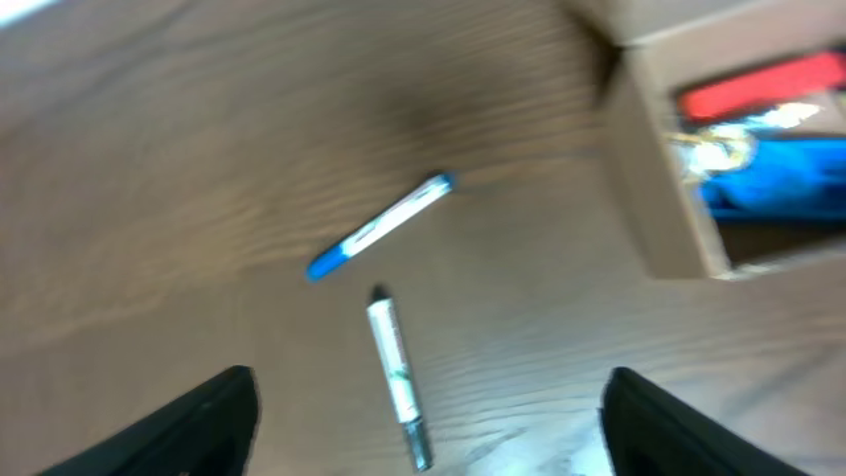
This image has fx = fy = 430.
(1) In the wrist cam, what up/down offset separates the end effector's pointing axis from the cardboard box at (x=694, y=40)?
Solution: 67mm up
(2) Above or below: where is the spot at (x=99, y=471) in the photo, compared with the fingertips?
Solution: below
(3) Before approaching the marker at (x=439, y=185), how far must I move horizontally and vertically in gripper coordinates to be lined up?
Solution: 11mm to the right / 40mm down
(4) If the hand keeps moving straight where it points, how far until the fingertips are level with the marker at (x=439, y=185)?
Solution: 254mm
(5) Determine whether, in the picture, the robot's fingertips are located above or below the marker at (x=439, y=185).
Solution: below
